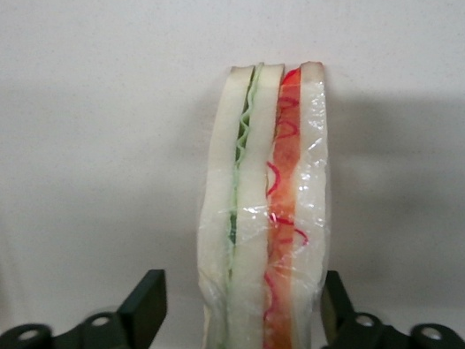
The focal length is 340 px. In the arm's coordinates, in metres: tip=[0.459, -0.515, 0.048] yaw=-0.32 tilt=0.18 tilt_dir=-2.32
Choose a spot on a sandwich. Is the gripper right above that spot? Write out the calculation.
Sandwich: at (268, 219)
Going straight down, the gripper lands at: (245, 281)
Gap right in the picture ≈ 0.013 m
Gap up in the picture ≈ 0.042 m
Picture right, in the arm's axes = (cos(yaw), sin(yaw)) = (cos(-0.32), sin(-0.32)) = (0.949, -0.315)
Picture up, in the arm's axes = (-sin(yaw), cos(yaw)) = (0.315, 0.949)
Move = gap right * picture right + gap up * picture up = 0.013 * (0.949, -0.315) + 0.042 * (0.315, 0.949) = (0.026, 0.036) m
Goal = tip + move = (0.459, -0.515) + (0.026, 0.036) = (0.485, -0.479) m
Length of the move = sqrt(0.026^2 + 0.036^2) = 0.044 m
Lined up (within 0.02 m)? 0.044 >= 0.02, so no
